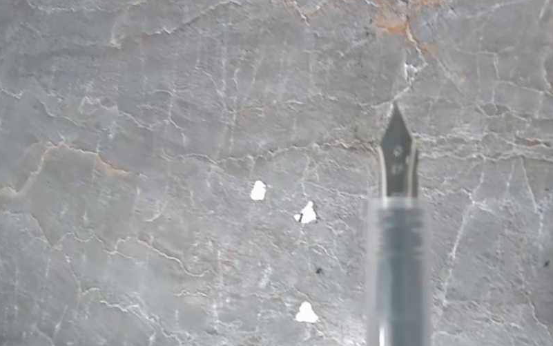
### Of the spot at pixel [505, 84] and the spot at pixel [380, 121], which sits deeper in the scene?
The spot at pixel [380, 121]

### the depth at the spot at pixel [374, 154] in millimeters?
About 196 mm

### Is it the spot at pixel [210, 270] or the spot at pixel [480, 91] that's farther from the camera?
The spot at pixel [210, 270]

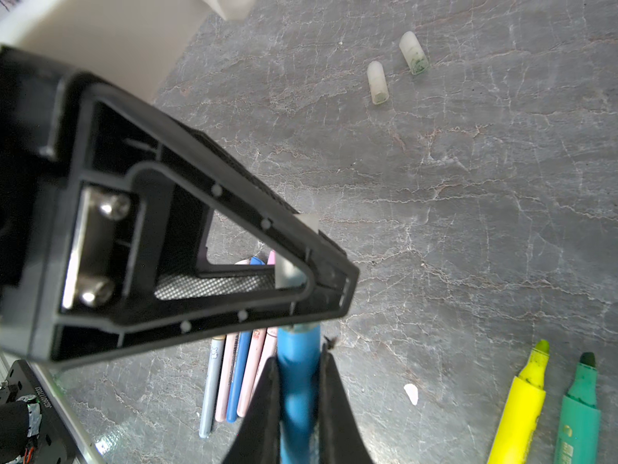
### Of the spot at pixel [343, 311] and the spot at pixel [537, 43], which sits deeper in the scene?
The spot at pixel [537, 43]

### the depth at the spot at pixel [196, 165] in millimeters?
About 65 mm

### Is it the spot at pixel [98, 199] or the spot at pixel [503, 123] that's farther from the camera?
The spot at pixel [503, 123]

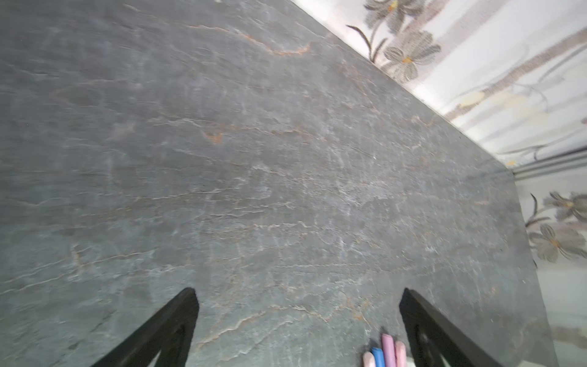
### Of the spot at pixel [300, 167] and the spot at pixel [537, 263], which sits deeper in the scene?
The spot at pixel [537, 263]

### the depth at the spot at pixel [272, 80] in millimeters?
About 276 mm

### Is it the spot at pixel [328, 149] or the spot at pixel [128, 39] that's farther from the camera?
The spot at pixel [328, 149]

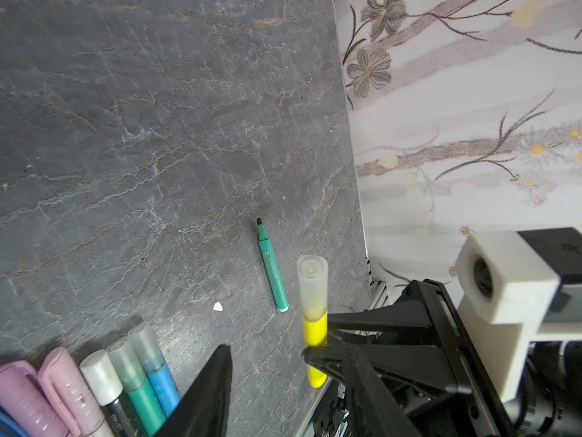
### Of the spot at pixel [281, 210] and the spot at pixel [104, 383], which sits deeper in the scene?
The spot at pixel [281, 210]

### the depth at the spot at pixel [337, 237] in millimeters?
About 482 mm

### Is it the spot at pixel [175, 370] or the spot at pixel [48, 333] that's farther from the camera?
The spot at pixel [175, 370]

